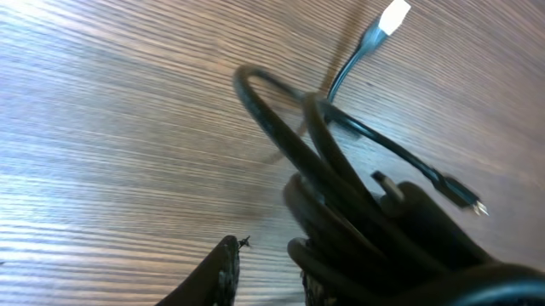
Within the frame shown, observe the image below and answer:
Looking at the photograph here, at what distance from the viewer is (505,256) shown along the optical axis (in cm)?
38.3

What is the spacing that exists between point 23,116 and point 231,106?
0.392ft

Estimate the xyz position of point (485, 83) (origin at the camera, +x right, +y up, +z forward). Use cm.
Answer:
(20.4, 6.7, 26.1)

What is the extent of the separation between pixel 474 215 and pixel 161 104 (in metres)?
0.36

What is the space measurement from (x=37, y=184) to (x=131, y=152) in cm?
5.8

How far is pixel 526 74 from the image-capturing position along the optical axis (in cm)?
27.5

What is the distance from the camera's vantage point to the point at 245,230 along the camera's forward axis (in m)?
0.23

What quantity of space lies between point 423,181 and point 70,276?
1.036 ft

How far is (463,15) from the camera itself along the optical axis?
228mm

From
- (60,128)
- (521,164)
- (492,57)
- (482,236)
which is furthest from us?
(482,236)

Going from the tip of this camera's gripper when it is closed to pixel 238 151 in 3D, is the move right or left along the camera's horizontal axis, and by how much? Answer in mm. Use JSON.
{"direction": "left", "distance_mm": 25}

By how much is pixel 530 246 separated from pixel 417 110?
0.33m

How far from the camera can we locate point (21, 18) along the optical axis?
0.14 metres

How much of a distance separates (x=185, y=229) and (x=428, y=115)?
23.3 centimetres

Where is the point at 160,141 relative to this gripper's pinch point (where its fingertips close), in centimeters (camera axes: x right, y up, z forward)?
(-7.4, 4.2, 8.9)

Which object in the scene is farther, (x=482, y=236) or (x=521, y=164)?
(x=482, y=236)

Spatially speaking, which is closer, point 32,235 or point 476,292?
point 476,292

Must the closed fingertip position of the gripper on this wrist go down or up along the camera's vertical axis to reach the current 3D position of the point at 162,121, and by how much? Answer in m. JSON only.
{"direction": "up", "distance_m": 0.055}

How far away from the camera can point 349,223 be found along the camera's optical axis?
7.7cm

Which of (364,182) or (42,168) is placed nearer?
(42,168)

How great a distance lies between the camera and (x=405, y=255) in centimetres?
6.6

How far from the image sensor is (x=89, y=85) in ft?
0.53

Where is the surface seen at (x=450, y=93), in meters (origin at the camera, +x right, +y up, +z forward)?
(0.163, 0.056, 0.251)

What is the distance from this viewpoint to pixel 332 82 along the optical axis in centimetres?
21.0

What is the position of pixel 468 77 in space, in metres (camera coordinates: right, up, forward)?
(0.180, 0.070, 0.252)

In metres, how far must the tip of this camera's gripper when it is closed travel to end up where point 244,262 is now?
0.16

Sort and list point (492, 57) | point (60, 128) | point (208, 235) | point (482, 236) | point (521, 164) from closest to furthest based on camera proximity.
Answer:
point (60, 128) < point (208, 235) < point (492, 57) < point (521, 164) < point (482, 236)
